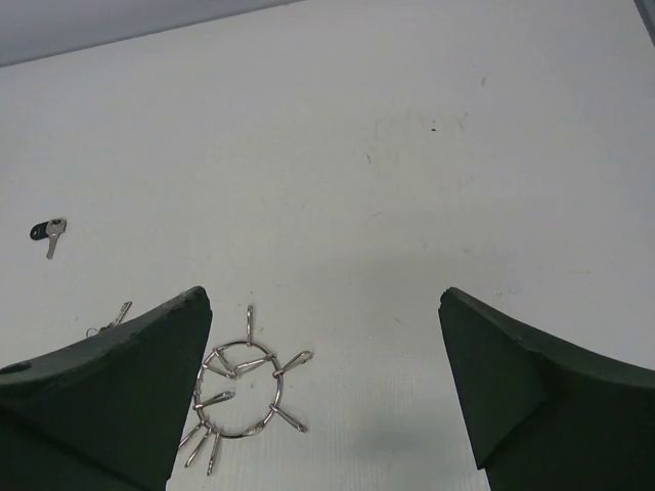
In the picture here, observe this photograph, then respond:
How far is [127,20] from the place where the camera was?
2.020 feet

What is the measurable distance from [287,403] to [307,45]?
1.420 feet

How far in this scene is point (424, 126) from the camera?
419 millimetres

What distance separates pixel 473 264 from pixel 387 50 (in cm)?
28.8

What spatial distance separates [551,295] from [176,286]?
13.79 inches

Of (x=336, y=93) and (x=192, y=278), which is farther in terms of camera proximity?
(x=336, y=93)

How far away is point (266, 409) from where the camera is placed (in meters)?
0.34

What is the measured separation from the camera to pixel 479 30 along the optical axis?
45.6cm

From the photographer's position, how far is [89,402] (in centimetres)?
7.4

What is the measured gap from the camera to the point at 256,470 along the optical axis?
1.055 ft

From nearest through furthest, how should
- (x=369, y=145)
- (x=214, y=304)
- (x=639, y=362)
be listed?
(x=639, y=362) → (x=214, y=304) → (x=369, y=145)

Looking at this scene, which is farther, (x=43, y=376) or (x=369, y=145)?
(x=369, y=145)

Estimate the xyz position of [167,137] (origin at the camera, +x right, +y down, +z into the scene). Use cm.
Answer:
(-20.6, -14.1, 50.5)

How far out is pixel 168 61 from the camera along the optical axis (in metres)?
0.57

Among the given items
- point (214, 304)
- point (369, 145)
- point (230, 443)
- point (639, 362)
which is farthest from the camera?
point (369, 145)

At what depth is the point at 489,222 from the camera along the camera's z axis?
1.182ft

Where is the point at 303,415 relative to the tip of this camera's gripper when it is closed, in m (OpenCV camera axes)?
(-0.020, 0.122, 0.181)

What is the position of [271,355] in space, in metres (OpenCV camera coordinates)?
(-0.051, 0.095, 0.353)

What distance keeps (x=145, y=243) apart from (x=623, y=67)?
20.92 inches

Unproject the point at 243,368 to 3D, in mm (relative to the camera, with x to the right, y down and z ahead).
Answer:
(-78, 109, 359)

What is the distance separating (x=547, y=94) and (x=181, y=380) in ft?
1.42

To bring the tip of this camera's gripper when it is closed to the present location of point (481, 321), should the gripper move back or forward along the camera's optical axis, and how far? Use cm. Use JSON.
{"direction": "back", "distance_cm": 3.9}

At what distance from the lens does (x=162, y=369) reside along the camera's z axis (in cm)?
10.6

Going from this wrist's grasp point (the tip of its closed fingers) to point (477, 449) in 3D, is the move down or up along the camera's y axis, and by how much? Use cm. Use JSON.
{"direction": "down", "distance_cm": 4.0}

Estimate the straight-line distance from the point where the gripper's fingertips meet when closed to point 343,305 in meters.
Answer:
0.21

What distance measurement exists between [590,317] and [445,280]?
0.11 meters

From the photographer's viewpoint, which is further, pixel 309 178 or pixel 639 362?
pixel 309 178
